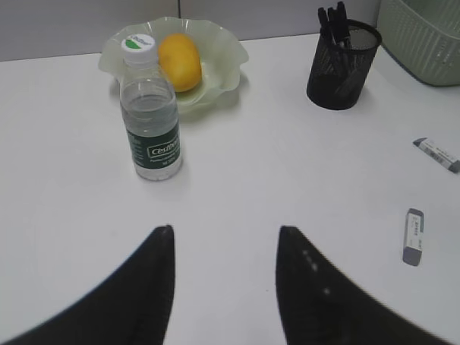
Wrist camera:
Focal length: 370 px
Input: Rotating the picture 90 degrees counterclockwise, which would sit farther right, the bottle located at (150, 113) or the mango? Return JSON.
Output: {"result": "the bottle"}
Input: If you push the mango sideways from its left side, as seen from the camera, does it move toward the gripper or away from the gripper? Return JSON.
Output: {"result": "toward the gripper"}
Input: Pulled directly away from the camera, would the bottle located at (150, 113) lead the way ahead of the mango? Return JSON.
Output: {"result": "no"}
